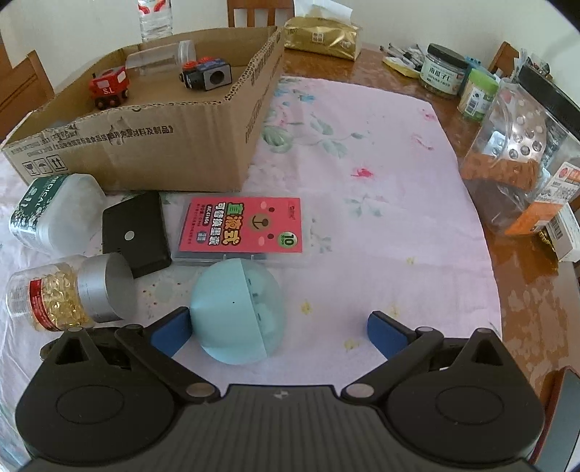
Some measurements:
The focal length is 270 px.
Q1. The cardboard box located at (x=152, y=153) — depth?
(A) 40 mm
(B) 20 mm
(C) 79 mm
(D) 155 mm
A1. D

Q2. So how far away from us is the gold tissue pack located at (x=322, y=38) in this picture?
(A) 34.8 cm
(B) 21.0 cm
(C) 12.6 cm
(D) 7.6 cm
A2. A

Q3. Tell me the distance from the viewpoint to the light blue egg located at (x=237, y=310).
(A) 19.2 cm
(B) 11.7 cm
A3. B

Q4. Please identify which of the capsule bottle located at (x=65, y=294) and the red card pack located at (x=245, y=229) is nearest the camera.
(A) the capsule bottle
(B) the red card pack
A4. A

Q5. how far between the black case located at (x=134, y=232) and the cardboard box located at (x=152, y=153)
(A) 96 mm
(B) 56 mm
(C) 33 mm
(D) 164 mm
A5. B

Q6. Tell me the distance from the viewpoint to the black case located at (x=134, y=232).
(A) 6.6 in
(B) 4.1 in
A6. A

